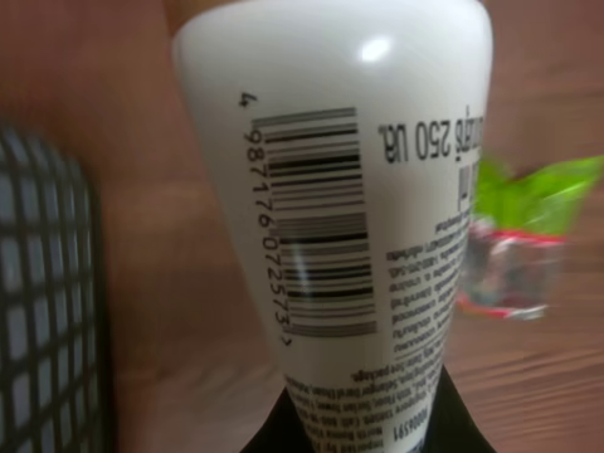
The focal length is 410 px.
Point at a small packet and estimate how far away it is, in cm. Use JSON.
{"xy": [526, 208], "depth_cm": 34.3}
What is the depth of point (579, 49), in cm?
39.9
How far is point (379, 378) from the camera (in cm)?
6.1
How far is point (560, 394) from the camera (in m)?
0.41
